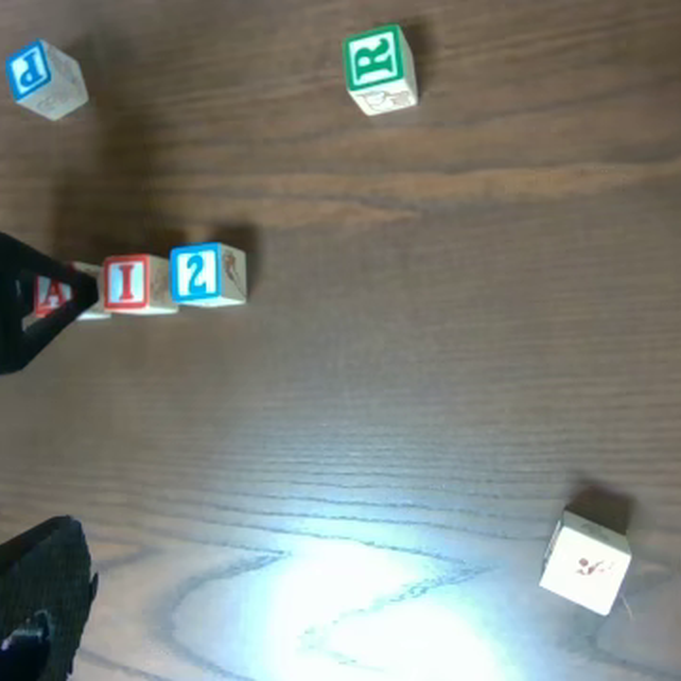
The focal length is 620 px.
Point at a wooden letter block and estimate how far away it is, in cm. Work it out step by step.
Location: (209, 284)
Edges: (173, 275), (246, 275)
Size in pixels = 246 - 173 = 73 px
Actual size ≈ 3.9 cm
Depth = focal length * actual size / size in pixels = 620 * 3.9 / 73 = 33.1 cm
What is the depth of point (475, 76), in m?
0.317
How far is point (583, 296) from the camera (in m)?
0.299
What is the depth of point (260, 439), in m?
0.344
